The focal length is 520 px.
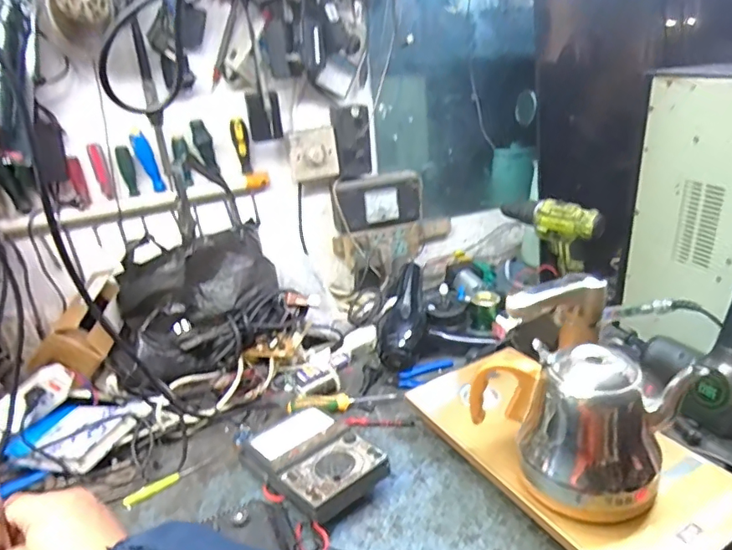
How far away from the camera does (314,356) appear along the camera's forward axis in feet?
2.961

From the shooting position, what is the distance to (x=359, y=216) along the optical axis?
40.55 inches

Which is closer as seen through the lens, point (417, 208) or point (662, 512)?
point (662, 512)

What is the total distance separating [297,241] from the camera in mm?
1052

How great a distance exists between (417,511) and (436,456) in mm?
95

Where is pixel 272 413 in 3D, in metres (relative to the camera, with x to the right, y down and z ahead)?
(-0.145, 0.213, 0.802)

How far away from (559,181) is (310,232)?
50.9 centimetres

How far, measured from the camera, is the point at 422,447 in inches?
27.80

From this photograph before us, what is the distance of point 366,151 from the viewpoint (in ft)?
3.365

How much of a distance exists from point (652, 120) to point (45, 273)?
40.50 inches

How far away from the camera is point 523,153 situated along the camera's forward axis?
122.7 cm

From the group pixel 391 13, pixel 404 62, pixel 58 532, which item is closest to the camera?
pixel 58 532

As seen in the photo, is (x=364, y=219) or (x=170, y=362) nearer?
(x=170, y=362)

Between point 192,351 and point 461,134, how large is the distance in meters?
0.705

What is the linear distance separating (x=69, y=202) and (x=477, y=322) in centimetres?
74.7

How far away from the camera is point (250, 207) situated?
1.014m

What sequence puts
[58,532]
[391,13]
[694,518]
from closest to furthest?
[58,532]
[694,518]
[391,13]

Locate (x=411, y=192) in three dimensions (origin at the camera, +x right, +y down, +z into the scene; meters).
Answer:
(0.092, -0.169, 1.060)

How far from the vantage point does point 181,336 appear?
82.4 centimetres

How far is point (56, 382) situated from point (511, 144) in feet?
3.433

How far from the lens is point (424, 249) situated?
1.184 meters

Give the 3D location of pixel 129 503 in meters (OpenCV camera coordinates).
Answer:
(-0.302, 0.291, 0.663)

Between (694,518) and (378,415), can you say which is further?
(378,415)
